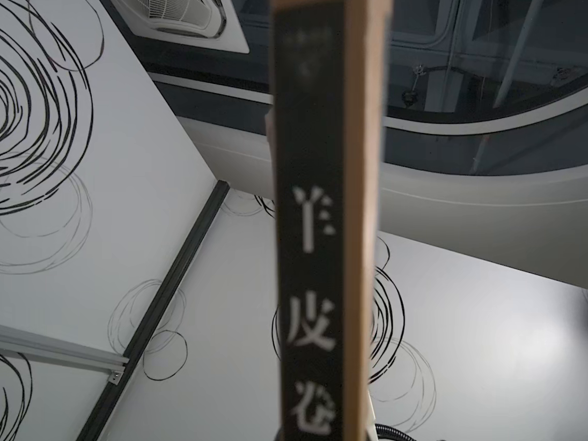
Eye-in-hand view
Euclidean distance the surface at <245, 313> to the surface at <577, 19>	227.7 centimeters.
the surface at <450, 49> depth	205.2 centimeters.
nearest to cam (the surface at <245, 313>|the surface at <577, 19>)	The surface at <245, 313>.
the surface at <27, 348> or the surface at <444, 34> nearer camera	The surface at <27, 348>.
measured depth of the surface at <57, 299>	70.1 centimeters.
